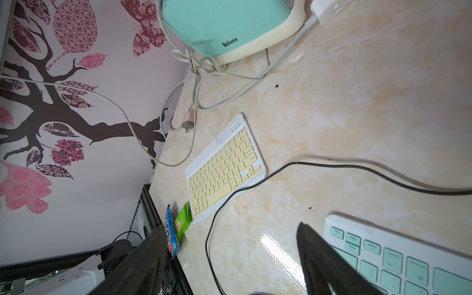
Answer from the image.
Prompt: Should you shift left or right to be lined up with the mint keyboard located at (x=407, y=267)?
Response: right

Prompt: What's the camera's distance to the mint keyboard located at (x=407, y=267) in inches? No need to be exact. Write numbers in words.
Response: six inches

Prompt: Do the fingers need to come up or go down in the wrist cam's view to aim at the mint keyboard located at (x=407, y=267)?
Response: down

